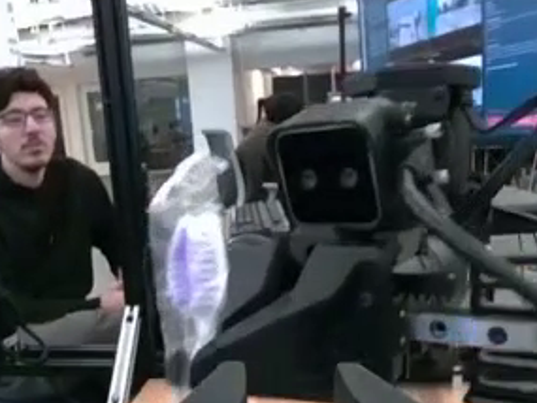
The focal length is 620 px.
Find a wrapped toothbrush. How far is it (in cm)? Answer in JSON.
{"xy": [191, 251], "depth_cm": 18.1}
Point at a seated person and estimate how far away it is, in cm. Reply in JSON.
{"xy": [36, 206], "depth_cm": 166.0}
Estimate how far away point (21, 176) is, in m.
1.623
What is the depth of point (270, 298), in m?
0.239
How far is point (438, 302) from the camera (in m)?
0.226
